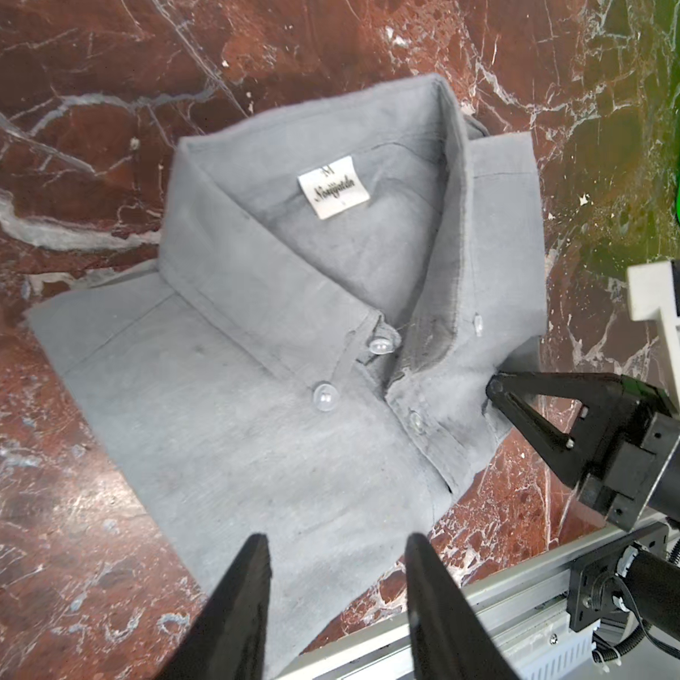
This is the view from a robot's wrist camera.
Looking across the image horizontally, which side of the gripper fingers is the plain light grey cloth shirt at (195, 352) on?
left
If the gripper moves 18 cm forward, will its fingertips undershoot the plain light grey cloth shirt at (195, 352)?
no
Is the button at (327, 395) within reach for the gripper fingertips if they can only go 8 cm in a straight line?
no
